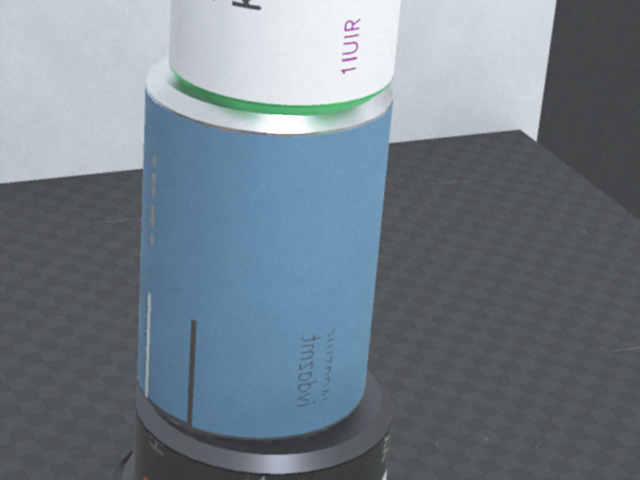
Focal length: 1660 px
- Depth of the can at (257, 262) from the viewer? A rough figure will do.
- 482 mm
- How far off is the point at (466, 226) from whoever took this picture? A rough figure will do.
- 833 mm
- Find the distance between the point at (142, 345) and the camera. A rough figure will do.
- 523 mm
- Give the 3D distance separating the point at (289, 335) and the can at (257, 262). A rough figure will do.
- 27 mm
- Between the point at (370, 20) and the point at (309, 106), what's the distance? A rough figure will do.
- 29 mm
- depth from camera for the point at (370, 20)
A rough figure will do.
- 460 mm
- need distance the point at (142, 345) to the point at (162, 308)
A rough figure will do.
- 24 mm
- Estimate the camera's range to the point at (346, 329). A rough figure will do.
- 507 mm
